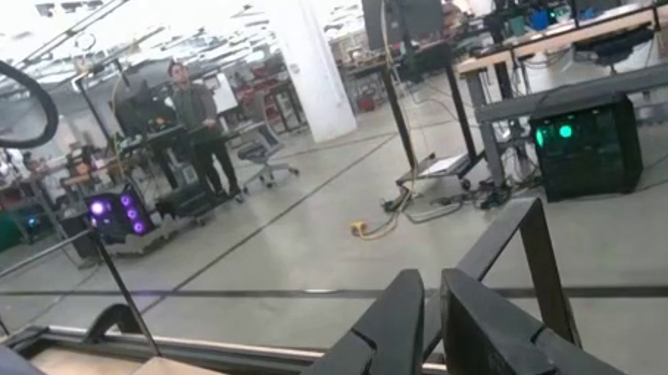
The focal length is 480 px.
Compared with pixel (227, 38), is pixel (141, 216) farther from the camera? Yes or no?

No

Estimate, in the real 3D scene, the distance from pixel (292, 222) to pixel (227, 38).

244 cm

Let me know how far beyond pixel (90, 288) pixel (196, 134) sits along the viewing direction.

91 cm

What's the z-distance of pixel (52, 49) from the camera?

486 cm

